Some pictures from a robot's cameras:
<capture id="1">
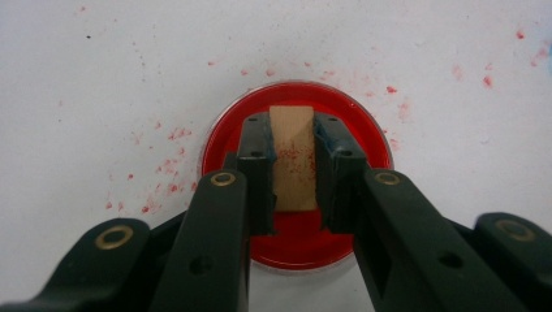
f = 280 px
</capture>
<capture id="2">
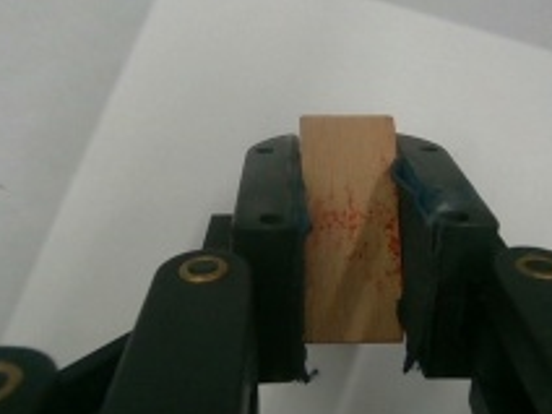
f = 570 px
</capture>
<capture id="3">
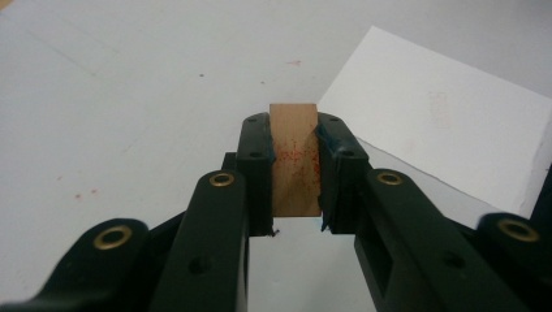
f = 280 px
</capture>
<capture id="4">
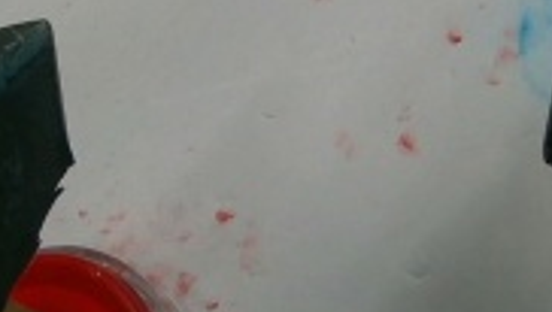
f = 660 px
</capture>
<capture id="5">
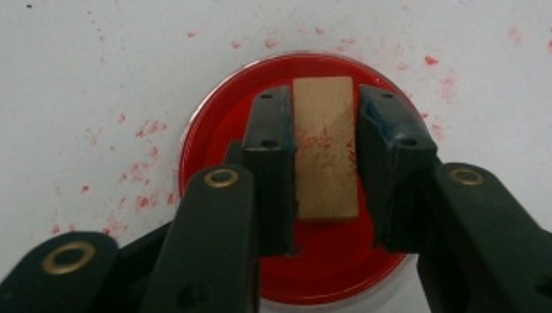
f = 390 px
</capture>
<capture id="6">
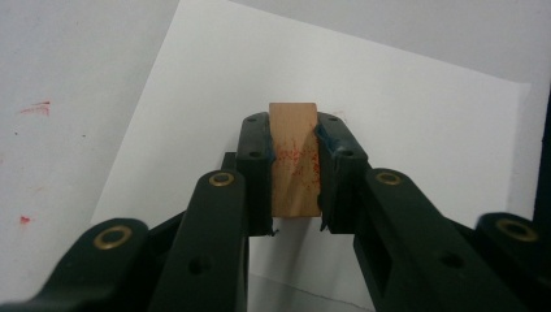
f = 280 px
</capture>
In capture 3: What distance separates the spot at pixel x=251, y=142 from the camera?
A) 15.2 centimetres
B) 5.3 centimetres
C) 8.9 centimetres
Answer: C) 8.9 centimetres
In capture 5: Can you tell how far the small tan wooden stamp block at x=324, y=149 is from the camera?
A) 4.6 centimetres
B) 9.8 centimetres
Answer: B) 9.8 centimetres
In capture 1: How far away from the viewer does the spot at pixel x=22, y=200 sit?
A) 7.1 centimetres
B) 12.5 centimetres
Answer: B) 12.5 centimetres
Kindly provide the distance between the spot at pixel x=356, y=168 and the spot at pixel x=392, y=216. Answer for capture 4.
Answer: 1.5 centimetres
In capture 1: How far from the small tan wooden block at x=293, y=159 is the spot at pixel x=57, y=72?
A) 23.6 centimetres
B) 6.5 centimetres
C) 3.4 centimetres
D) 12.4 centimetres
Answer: D) 12.4 centimetres
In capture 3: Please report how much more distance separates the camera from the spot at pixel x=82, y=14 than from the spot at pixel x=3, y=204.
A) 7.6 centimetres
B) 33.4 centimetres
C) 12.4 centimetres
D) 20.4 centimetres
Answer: A) 7.6 centimetres
